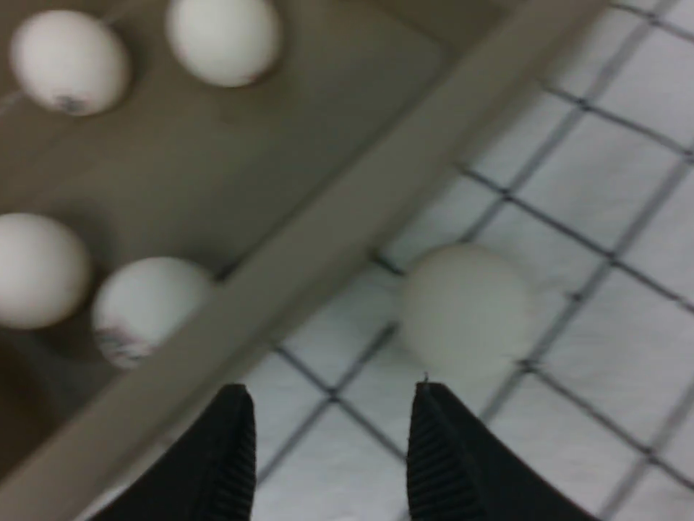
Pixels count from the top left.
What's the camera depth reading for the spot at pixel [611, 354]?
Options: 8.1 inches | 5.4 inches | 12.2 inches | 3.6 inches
8.1 inches

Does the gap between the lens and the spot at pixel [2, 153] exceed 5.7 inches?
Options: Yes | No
Yes

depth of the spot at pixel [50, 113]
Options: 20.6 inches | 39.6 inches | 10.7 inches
10.7 inches

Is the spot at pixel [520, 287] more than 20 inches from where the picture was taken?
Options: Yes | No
No

